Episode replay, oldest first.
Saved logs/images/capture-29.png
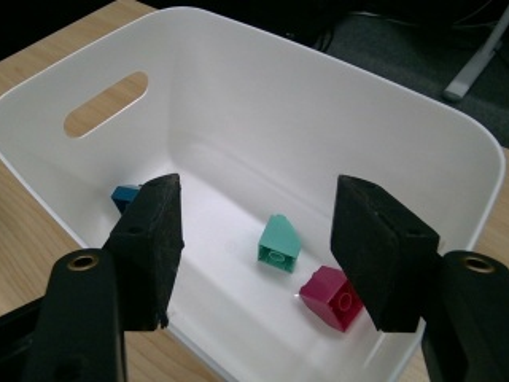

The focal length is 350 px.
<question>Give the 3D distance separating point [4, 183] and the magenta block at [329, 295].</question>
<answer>0.346 m</answer>
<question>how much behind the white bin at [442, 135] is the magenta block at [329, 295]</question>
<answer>0.046 m</answer>
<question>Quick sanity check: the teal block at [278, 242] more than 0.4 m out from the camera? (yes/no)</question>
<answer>No</answer>
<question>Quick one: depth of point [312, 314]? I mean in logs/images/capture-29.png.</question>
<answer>0.270 m</answer>
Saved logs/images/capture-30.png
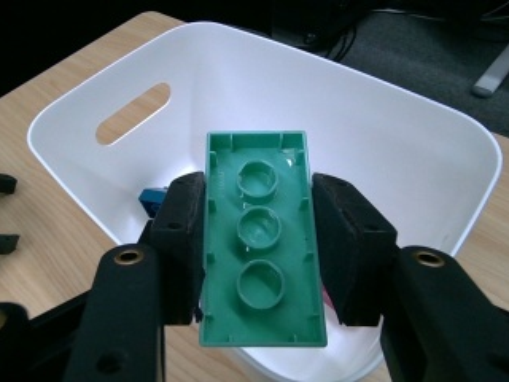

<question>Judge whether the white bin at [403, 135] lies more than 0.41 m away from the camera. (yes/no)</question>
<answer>No</answer>
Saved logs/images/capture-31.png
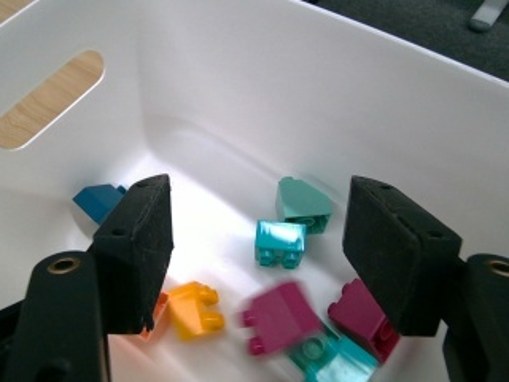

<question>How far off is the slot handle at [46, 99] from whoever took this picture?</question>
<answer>0.341 m</answer>
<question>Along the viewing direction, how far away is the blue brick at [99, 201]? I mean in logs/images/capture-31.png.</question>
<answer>0.241 m</answer>
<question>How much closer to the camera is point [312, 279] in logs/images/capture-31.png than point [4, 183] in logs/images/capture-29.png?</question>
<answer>0.108 m</answer>
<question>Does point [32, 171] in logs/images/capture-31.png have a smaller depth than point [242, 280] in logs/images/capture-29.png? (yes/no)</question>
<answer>Yes</answer>
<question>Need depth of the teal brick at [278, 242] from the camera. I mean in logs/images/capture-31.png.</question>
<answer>0.221 m</answer>
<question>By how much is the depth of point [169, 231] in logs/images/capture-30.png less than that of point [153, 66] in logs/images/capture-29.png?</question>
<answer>0.214 m</answer>
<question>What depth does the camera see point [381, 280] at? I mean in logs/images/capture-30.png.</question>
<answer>0.077 m</answer>
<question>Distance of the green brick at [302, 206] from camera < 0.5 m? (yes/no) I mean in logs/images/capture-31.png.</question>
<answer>Yes</answer>
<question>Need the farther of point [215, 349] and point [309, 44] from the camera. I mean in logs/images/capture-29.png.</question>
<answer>Point [309, 44]</answer>
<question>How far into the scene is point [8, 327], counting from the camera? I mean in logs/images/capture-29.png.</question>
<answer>0.058 m</answer>
